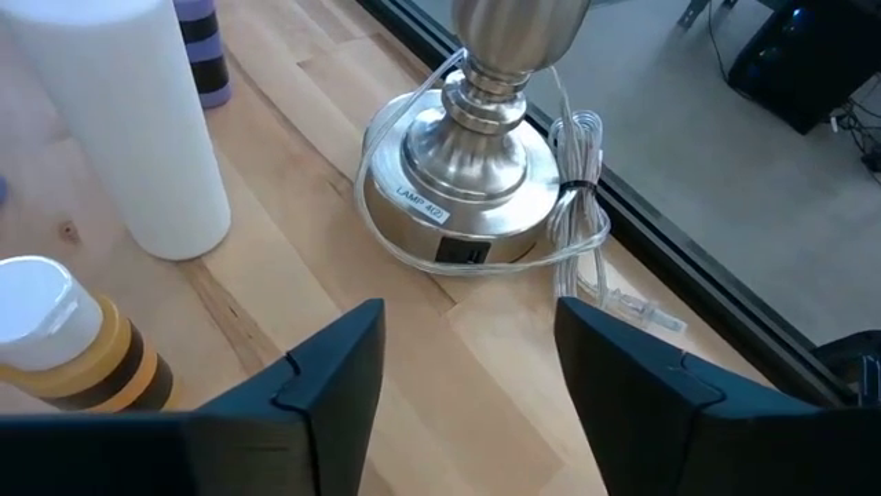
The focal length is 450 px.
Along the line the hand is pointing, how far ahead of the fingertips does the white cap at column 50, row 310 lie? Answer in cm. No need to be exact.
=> about 1 cm
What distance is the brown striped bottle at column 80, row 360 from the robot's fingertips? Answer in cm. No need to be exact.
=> about 12 cm
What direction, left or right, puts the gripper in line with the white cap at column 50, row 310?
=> left
